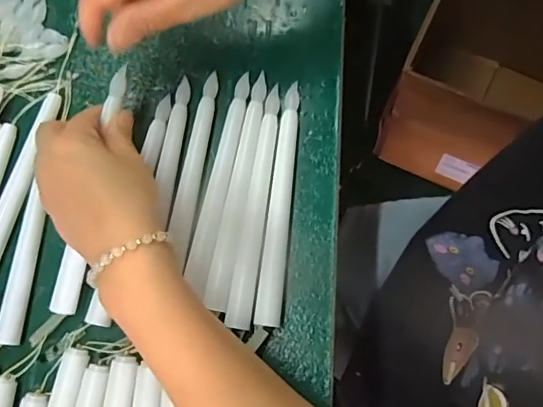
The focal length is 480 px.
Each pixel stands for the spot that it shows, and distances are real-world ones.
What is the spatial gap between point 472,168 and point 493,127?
220 mm

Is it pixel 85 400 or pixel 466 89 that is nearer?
pixel 85 400

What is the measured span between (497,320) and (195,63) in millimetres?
287

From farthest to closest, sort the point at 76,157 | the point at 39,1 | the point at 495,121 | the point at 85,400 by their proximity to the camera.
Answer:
1. the point at 495,121
2. the point at 39,1
3. the point at 85,400
4. the point at 76,157

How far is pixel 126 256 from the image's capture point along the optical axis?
25.2cm

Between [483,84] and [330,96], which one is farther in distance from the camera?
[483,84]

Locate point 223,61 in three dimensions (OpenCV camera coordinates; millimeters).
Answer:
(-37, -109, 372)

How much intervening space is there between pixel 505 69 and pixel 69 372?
25.24 inches

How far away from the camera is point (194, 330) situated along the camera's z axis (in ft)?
0.82

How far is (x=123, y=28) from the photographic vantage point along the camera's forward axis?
28.4 centimetres

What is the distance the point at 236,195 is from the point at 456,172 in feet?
2.55

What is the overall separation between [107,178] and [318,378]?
0.18 metres

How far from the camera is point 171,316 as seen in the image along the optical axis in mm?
248

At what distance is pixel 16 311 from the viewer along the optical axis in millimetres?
331

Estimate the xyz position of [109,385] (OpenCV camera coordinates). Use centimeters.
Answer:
(-10.5, 11.8, 30.8)

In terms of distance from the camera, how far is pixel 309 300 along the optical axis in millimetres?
320

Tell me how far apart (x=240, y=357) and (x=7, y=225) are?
212 millimetres

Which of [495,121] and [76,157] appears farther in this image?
[495,121]

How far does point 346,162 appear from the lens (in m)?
1.16

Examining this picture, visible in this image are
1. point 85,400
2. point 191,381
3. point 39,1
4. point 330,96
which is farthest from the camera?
point 39,1

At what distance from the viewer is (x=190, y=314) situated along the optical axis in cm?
25.4

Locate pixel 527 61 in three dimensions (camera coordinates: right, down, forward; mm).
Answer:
(333, -185, 640)

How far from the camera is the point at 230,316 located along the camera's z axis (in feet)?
1.01
